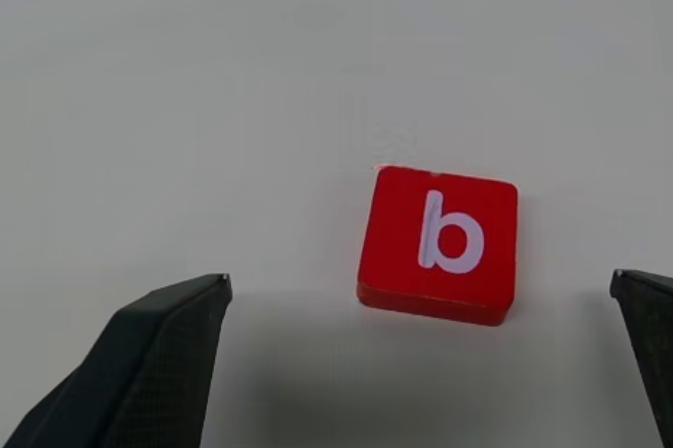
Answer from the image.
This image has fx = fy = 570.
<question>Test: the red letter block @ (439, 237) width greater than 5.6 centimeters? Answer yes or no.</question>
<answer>No</answer>
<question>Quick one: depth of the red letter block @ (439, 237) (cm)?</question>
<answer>12.0</answer>
